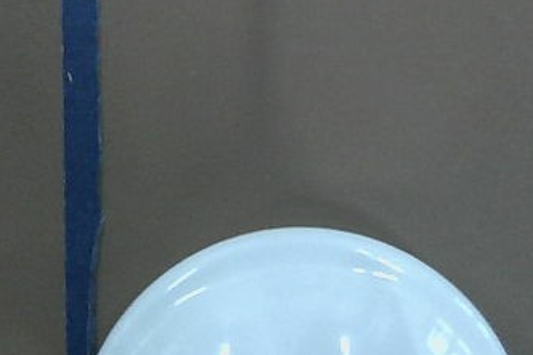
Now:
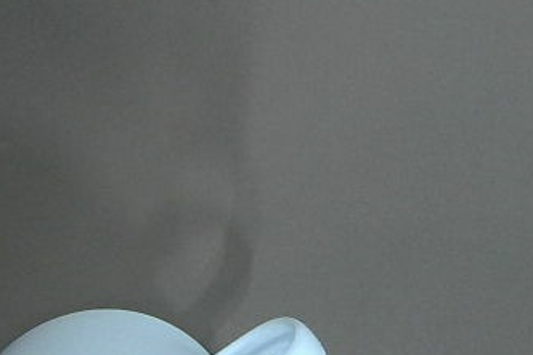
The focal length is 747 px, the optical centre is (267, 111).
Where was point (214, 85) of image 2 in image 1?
out of view
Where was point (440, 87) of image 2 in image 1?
out of view
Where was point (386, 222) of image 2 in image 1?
out of view
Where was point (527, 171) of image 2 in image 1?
out of view
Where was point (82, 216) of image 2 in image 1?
out of view
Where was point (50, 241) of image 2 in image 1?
out of view
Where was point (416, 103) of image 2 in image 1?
out of view
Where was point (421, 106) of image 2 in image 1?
out of view
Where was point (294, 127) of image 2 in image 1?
out of view
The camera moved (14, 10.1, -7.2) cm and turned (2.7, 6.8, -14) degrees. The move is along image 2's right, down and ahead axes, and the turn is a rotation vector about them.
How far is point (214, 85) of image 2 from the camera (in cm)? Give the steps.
In image 1: out of view, so can't triangulate
Depth ~ 27.1 cm
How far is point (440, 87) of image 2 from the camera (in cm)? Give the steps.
In image 1: out of view, so can't triangulate
Depth ~ 27.9 cm
